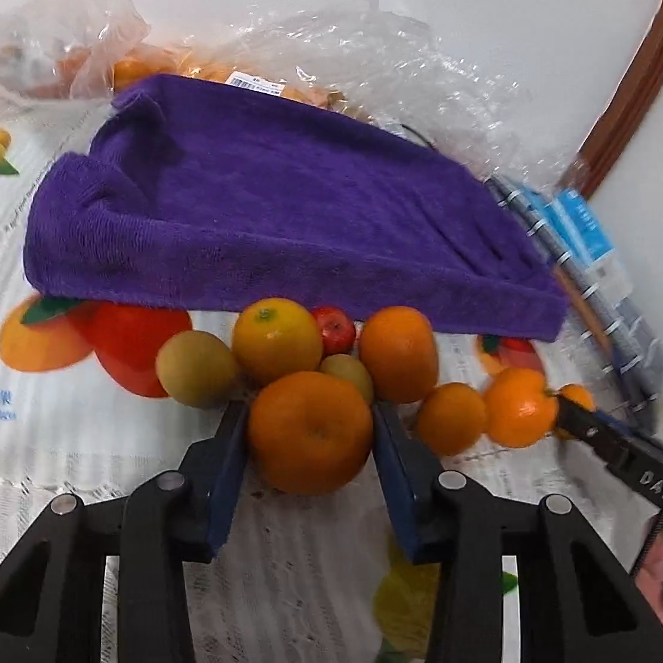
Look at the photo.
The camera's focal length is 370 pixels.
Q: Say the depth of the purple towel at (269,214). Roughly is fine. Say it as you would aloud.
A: twenty-one centimetres
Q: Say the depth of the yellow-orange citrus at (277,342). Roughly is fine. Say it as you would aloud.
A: twelve centimetres
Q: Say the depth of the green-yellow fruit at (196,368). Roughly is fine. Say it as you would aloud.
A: eleven centimetres
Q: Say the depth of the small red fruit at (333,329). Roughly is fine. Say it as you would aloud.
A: fifteen centimetres
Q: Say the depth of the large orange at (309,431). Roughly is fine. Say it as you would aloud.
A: ten centimetres
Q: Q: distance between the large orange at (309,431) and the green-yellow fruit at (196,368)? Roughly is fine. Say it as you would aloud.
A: four centimetres
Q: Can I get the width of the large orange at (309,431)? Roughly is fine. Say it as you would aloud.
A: four centimetres
